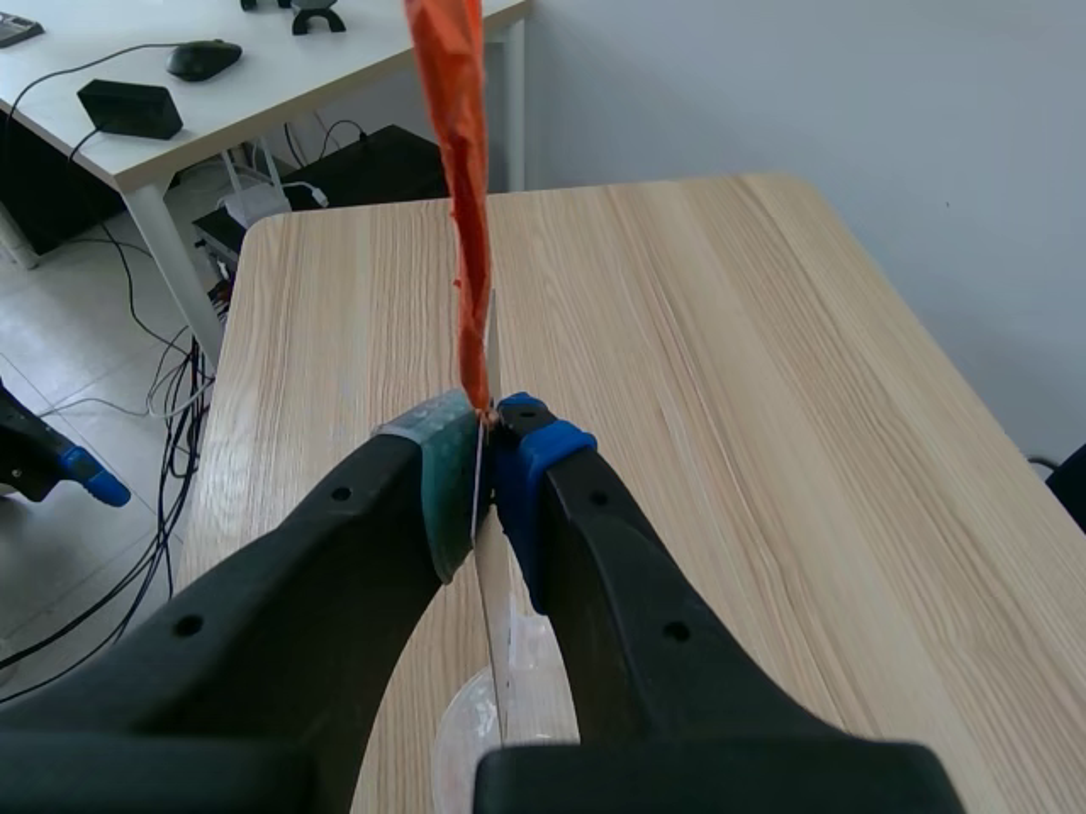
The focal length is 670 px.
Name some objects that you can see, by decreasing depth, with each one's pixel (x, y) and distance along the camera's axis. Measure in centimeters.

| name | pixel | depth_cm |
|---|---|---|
| black box | [51, 200] | 182.4 |
| black box | [392, 163] | 125.0 |
| white power adapter | [257, 202] | 114.7 |
| white desk | [279, 77] | 90.6 |
| black computer mouse | [189, 61] | 88.8 |
| black box | [114, 107] | 77.9 |
| clear plastic container | [540, 706] | 37.1 |

